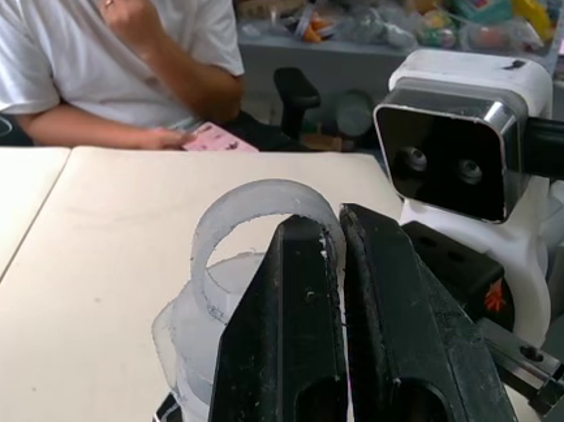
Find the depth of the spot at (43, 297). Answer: ~39.6 cm.
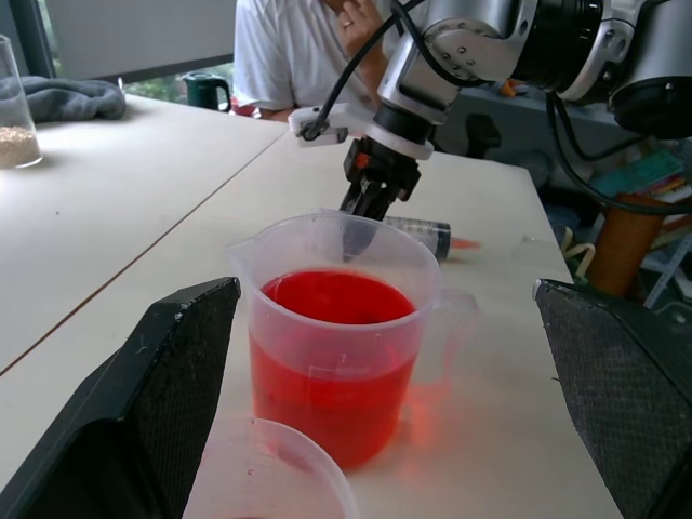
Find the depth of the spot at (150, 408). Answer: ~6.1 cm.
